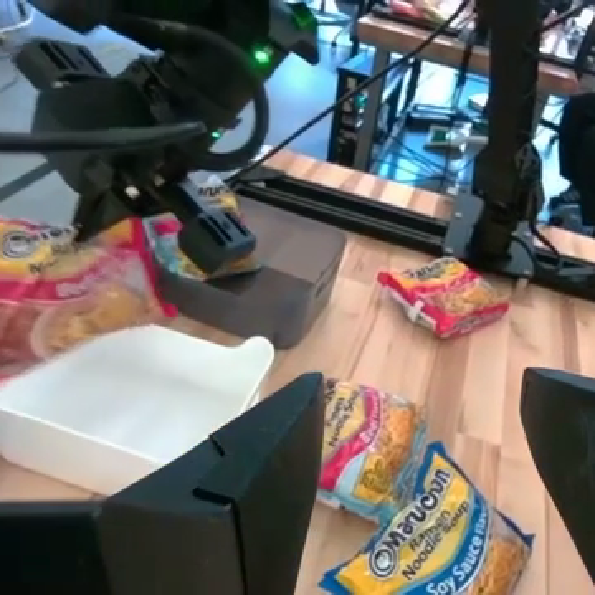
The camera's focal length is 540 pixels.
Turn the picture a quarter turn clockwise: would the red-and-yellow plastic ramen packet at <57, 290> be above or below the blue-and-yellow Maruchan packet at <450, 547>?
Above.
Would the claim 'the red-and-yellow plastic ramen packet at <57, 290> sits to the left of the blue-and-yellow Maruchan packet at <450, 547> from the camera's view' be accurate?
Yes.
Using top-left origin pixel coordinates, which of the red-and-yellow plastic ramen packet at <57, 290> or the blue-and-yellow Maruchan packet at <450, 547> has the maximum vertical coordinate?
The blue-and-yellow Maruchan packet.
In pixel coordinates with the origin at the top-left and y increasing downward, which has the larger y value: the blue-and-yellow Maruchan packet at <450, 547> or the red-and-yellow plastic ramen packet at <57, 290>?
The blue-and-yellow Maruchan packet.
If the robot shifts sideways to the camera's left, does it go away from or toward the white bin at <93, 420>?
Toward.
